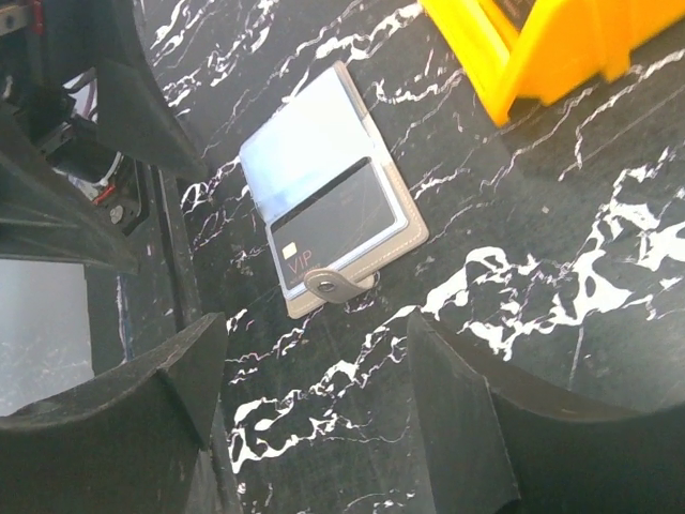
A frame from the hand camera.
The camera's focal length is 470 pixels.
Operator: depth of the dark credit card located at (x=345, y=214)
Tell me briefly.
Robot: Estimated at 28.9 centimetres.
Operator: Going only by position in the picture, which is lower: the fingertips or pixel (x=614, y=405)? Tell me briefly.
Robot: In the picture, pixel (x=614, y=405) appears lower than the fingertips.
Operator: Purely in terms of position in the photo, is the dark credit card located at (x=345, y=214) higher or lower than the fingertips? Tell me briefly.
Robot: In the photo, the dark credit card located at (x=345, y=214) appears higher than the fingertips.
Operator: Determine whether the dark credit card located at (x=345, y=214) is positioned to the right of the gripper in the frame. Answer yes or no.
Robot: Yes
